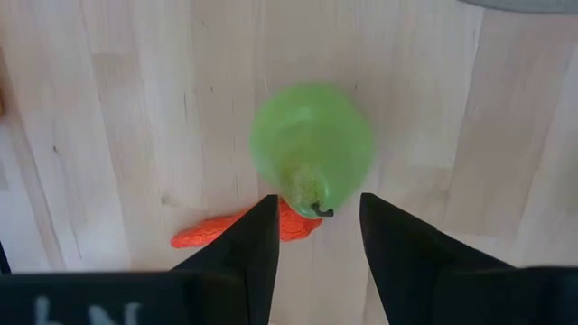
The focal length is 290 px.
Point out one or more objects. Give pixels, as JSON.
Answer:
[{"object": "green pear", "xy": [312, 146]}, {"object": "carrot", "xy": [214, 230]}]

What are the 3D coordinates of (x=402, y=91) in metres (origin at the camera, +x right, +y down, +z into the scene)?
(0.068, -0.044, 0.177)

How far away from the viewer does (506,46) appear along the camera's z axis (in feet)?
0.521

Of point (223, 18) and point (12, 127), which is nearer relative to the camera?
point (223, 18)

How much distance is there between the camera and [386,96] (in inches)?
7.09

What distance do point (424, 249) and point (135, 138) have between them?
0.235 m

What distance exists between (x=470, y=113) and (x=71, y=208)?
34.7 centimetres

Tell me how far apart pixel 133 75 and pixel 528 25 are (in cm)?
25.6

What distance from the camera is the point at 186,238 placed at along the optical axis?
24.7 centimetres

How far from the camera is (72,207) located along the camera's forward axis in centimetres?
28.2

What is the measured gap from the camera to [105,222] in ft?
0.909

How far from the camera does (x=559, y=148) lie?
165 mm

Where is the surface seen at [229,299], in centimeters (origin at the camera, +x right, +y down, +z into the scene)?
(-1.1, 2.5, 5.3)

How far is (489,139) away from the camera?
0.566 ft

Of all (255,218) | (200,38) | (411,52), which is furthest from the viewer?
(200,38)

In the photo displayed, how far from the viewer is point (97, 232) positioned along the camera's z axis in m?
0.284

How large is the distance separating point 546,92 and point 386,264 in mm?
154

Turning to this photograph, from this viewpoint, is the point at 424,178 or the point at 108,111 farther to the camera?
the point at 108,111
